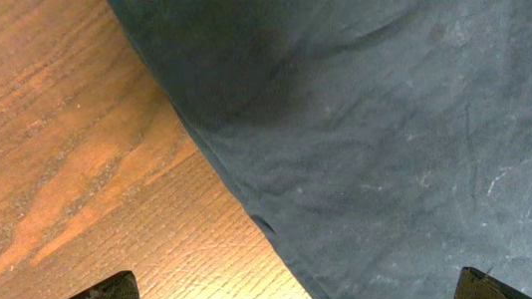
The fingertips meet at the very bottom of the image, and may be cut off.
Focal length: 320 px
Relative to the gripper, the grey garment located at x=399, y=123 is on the right.
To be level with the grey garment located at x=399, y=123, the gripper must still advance 13 cm.
